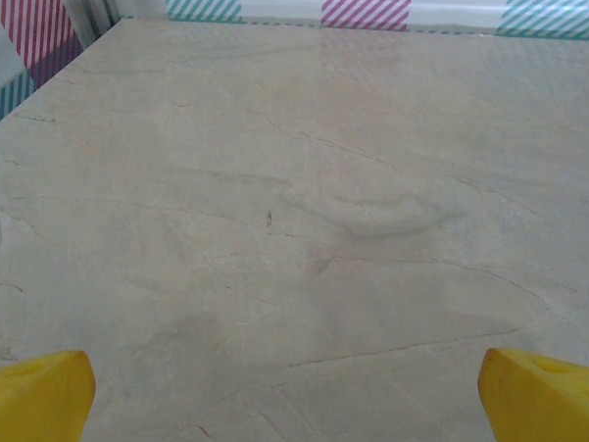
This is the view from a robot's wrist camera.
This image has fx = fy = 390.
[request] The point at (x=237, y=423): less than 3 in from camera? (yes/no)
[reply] no
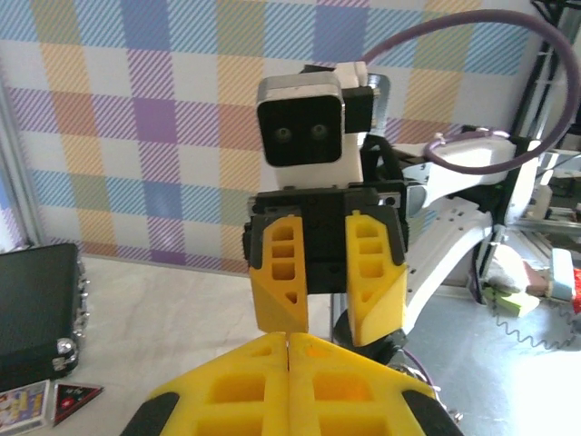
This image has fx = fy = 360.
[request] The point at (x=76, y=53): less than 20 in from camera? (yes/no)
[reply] no
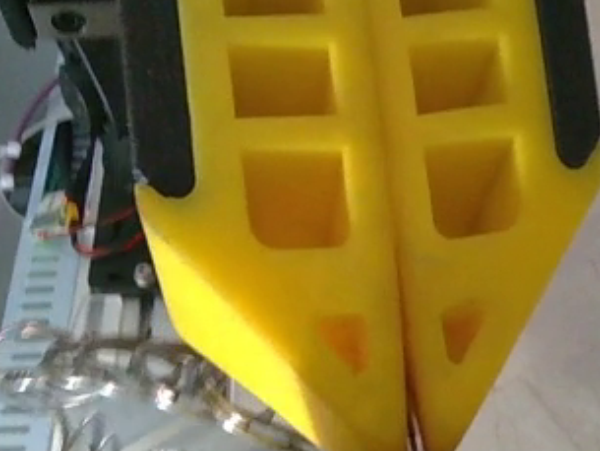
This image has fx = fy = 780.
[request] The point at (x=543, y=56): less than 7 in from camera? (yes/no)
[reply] yes
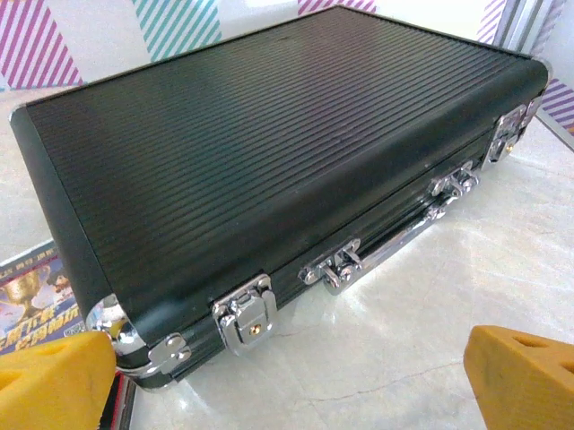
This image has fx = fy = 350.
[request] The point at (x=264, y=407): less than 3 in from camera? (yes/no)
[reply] no
